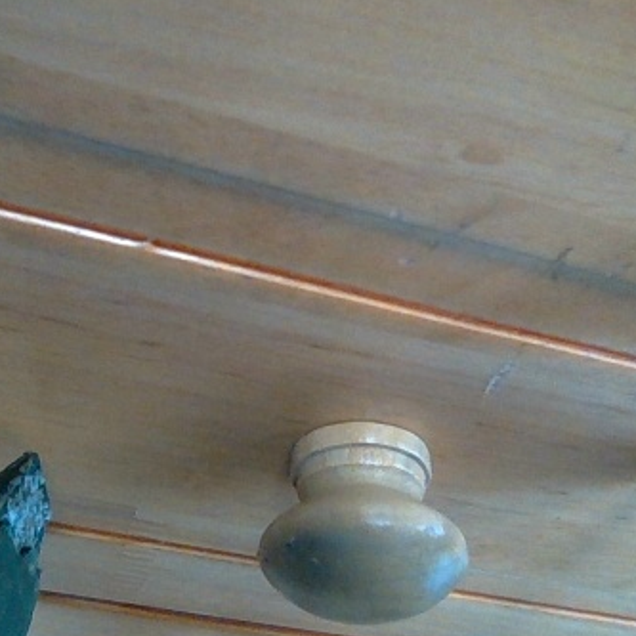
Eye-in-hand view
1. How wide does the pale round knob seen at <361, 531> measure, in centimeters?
Maybe 2.2 cm.
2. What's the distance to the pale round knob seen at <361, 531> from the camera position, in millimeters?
Roughly 85 mm.
